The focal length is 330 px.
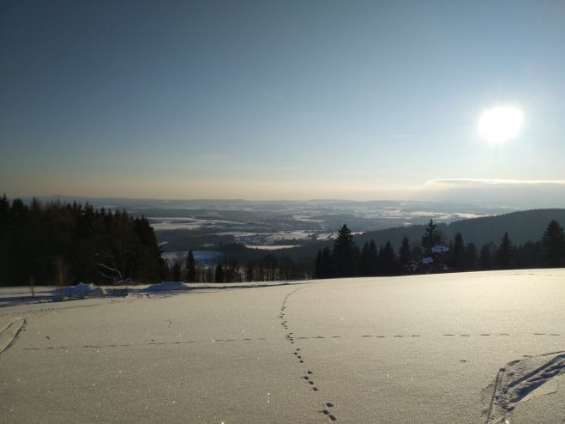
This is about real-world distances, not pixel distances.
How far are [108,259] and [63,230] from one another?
24.1 feet

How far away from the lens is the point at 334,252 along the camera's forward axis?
4475cm

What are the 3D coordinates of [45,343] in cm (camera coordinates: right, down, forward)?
(-501, 279, 697)

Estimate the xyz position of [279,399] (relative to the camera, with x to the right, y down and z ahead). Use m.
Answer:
(-0.03, 2.38, 4.19)

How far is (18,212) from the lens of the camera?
144 ft

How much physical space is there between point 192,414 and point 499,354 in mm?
4746

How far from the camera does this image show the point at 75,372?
5.27 metres

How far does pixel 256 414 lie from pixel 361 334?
3.57 m

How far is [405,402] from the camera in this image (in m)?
4.04

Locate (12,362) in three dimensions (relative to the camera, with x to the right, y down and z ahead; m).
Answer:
(-4.76, 2.65, 5.80)

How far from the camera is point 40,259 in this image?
3447 centimetres

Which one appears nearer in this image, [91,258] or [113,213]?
[91,258]

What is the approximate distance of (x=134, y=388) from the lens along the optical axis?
15.1 ft

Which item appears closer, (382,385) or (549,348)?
(382,385)

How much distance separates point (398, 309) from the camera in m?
9.20

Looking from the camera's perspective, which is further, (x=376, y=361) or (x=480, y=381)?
(x=376, y=361)

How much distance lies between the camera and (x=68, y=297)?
1836 centimetres

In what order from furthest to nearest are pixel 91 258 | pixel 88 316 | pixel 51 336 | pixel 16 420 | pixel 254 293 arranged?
pixel 91 258 > pixel 254 293 > pixel 88 316 > pixel 51 336 > pixel 16 420

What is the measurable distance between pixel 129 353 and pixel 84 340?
70.2 inches

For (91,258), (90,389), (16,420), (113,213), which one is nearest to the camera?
(16,420)

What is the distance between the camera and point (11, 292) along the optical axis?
21.7m

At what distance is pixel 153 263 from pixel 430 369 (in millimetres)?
39974

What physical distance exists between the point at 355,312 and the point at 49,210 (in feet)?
157
